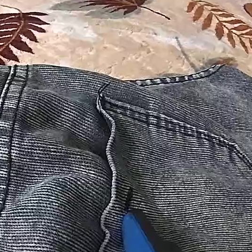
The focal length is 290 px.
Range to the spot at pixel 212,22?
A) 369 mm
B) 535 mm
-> A) 369 mm
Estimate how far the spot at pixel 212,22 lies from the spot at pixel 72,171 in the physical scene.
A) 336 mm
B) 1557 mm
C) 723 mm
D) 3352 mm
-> A) 336 mm
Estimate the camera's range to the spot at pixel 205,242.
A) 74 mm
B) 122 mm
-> B) 122 mm
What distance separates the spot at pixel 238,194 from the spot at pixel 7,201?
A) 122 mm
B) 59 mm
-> A) 122 mm
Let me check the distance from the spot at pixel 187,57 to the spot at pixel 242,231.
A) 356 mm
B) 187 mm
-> B) 187 mm
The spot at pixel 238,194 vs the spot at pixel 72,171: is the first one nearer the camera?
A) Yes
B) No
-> B) No
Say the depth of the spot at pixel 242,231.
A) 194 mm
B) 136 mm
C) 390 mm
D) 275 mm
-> B) 136 mm
